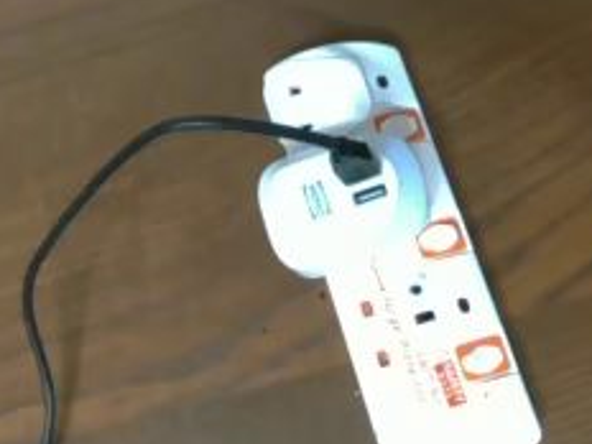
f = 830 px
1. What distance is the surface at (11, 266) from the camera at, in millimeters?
I'd say 420 millimeters.
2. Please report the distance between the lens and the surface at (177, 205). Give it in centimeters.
The surface at (177, 205) sits about 41.3 centimeters away.
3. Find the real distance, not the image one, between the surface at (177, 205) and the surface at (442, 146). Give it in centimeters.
Around 13.3 centimeters, point to point.
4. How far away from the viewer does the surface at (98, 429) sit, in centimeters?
Around 39.4 centimeters.
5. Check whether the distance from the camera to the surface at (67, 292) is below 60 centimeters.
Yes.
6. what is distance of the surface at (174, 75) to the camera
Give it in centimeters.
I'd estimate 43.0 centimeters.
